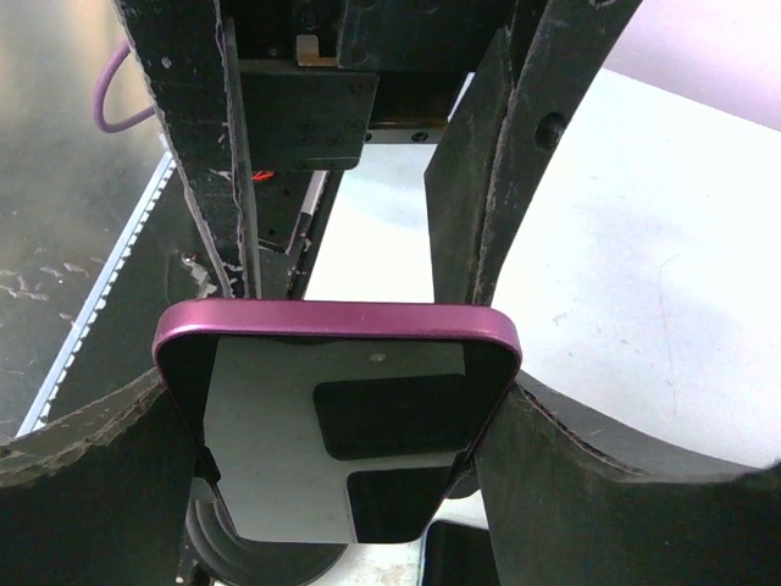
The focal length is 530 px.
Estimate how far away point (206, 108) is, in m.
0.113
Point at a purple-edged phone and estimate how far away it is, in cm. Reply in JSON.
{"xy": [338, 396], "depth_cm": 10.7}
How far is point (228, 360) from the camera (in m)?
0.097
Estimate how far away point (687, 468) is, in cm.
6.4
